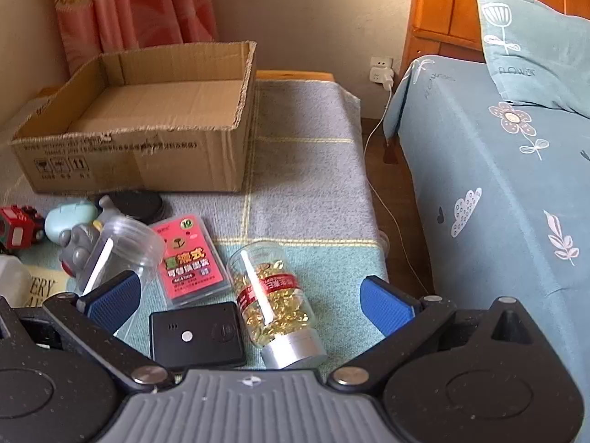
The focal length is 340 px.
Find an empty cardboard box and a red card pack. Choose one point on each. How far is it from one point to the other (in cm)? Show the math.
Empty cardboard box: at (135, 158), depth ≈ 30.4 cm
Red card pack: at (190, 263), depth ≈ 27.0 cm
Gap in the image plane ≈ 10.8 cm
Depth gap = 30.4 - 27.0 = 3.4 cm
Distance = √(gap in the image plane² + depth gap²) = √(10.8² + 3.4²) = 11.3 cm
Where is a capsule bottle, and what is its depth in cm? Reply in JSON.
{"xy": [277, 305], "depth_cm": 21.6}
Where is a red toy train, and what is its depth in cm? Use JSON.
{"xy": [13, 227], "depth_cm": 25.7}
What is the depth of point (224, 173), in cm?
31.5
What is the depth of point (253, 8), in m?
1.047
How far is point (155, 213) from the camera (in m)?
0.311
